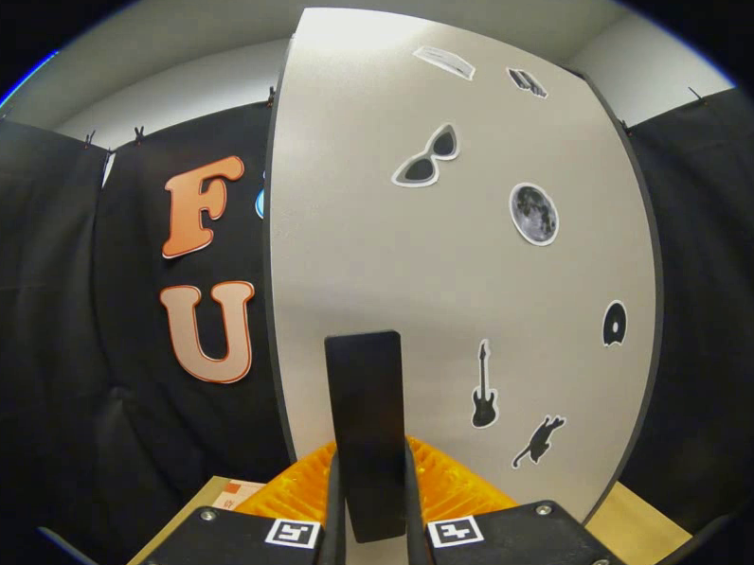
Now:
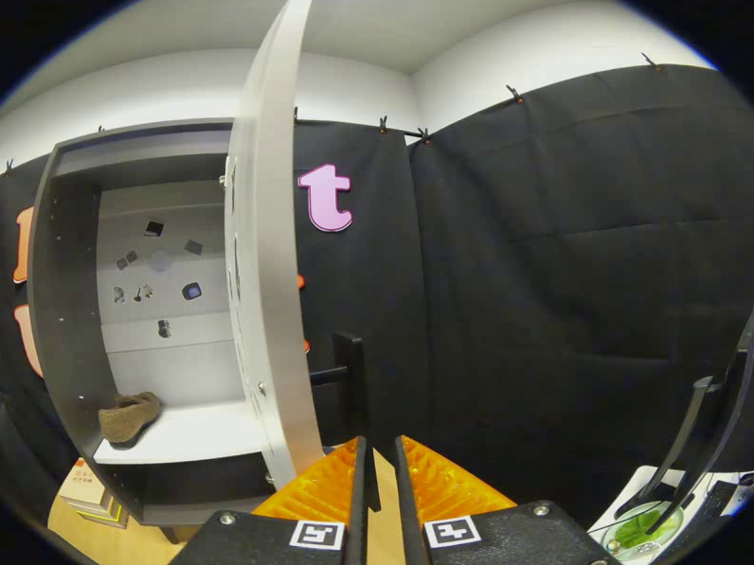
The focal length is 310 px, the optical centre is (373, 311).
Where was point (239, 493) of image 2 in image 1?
hidden
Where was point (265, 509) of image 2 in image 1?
on the gripper
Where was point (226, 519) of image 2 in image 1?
on the gripper
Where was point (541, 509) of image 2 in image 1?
on the gripper
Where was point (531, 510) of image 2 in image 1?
on the gripper
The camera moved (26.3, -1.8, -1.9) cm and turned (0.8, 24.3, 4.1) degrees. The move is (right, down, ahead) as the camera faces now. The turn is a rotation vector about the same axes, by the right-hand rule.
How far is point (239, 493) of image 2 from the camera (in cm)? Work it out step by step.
Match in image 1: hidden, so can't triangulate
Depth by eye ≈ 48.8 cm
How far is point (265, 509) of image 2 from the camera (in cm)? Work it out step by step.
Match in image 1: it moves with the camera, so can't triangulate
Depth by eye ≈ 8.0 cm
